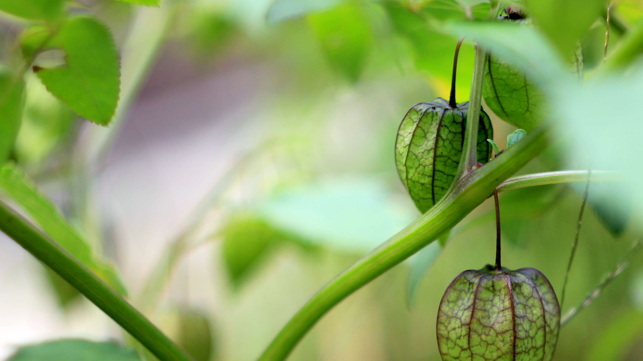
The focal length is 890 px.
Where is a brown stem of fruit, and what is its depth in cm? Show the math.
Position in the image: (498, 232)
Endpoints: (496, 189), (499, 268)
Apparent span = √((499 − 496)² + (268 − 189)²) = 79 px
Real span ≈ 1.5 cm
Depth = focal length × real span / apparent span = 890 × 1.5 / 79 = 16.9 cm
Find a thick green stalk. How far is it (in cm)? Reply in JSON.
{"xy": [387, 260], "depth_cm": 15.4}
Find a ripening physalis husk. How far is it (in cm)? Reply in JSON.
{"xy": [499, 337], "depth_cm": 15.2}
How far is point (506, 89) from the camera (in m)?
0.158
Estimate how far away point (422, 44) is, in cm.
18.1
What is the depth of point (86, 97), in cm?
16.7
